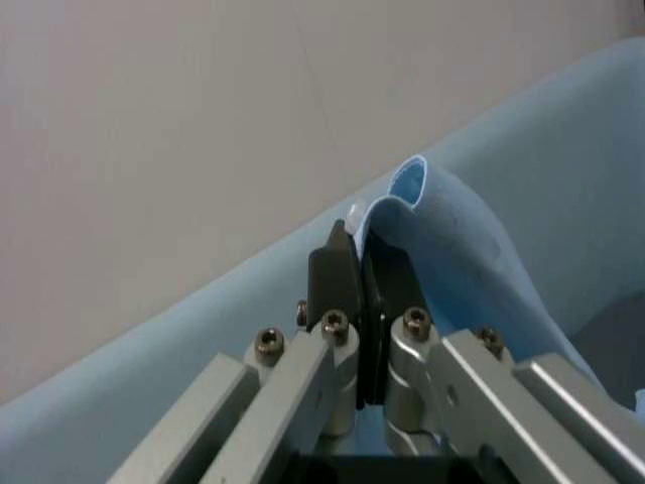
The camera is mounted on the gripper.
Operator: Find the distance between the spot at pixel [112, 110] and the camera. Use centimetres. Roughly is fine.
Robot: around 55 centimetres
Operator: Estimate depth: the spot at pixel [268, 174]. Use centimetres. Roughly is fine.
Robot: around 61 centimetres
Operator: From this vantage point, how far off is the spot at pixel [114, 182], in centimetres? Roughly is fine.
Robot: around 56 centimetres
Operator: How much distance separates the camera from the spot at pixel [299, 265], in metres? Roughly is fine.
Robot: around 0.56 metres
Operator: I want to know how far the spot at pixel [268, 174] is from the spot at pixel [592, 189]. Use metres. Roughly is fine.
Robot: around 0.63 metres
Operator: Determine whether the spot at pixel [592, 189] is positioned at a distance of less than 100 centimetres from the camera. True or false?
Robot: true
